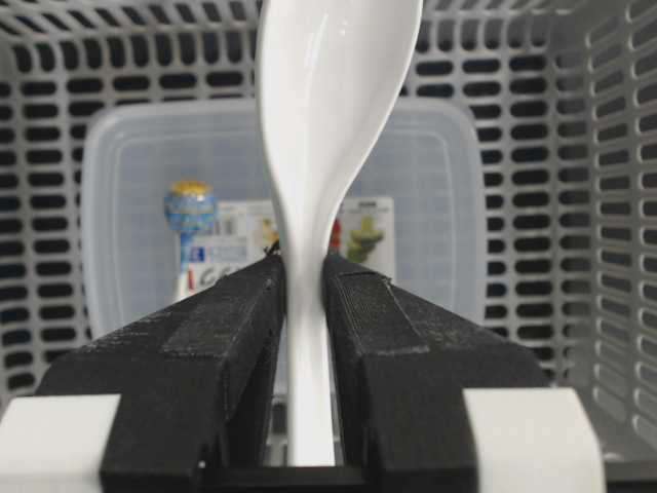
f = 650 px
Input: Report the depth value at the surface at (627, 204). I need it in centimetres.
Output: around 38.2 cm
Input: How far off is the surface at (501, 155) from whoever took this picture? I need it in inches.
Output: around 16.9 in
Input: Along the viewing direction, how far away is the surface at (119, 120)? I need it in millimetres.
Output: around 340 mm
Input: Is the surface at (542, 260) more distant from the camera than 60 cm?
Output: no
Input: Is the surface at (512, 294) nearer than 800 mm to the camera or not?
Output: yes
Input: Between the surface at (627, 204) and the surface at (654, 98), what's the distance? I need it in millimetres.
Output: around 64 mm
